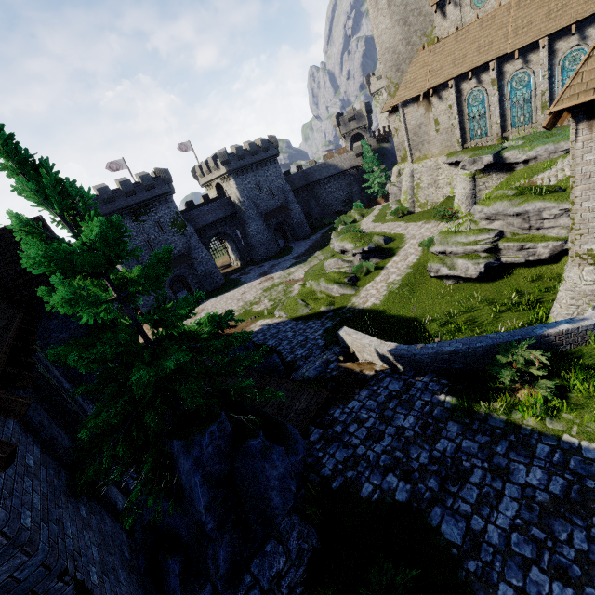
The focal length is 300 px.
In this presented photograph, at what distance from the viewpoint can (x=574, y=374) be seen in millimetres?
7449

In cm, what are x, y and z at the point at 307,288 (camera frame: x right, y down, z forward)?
(78, -71, 2388)

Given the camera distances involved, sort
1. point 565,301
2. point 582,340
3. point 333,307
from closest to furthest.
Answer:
point 582,340 < point 565,301 < point 333,307

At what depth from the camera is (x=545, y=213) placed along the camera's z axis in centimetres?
1398

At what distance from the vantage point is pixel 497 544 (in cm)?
562

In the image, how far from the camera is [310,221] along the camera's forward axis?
58.8 metres

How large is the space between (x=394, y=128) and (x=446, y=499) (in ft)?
118

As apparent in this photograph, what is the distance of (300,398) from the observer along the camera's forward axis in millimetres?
10383

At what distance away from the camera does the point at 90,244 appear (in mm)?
5961

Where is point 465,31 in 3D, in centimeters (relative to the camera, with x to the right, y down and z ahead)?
(1341, -2129, 2378)

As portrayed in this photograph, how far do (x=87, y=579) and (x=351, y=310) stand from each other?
16278 mm

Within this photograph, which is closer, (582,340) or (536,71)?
(582,340)

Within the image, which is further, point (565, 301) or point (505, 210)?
point (505, 210)

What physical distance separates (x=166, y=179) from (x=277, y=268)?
60.0ft

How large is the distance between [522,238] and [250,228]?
129 feet

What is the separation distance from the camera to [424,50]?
26359 mm

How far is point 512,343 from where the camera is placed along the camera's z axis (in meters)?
8.04

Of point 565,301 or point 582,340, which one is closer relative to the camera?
point 582,340

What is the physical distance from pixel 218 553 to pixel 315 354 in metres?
10.8

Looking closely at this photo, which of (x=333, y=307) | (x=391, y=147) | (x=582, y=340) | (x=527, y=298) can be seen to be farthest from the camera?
(x=391, y=147)

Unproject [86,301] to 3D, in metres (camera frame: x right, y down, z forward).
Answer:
(-4.17, 0.08, 5.89)

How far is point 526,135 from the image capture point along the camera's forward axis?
21766 mm

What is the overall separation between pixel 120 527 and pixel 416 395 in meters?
8.29
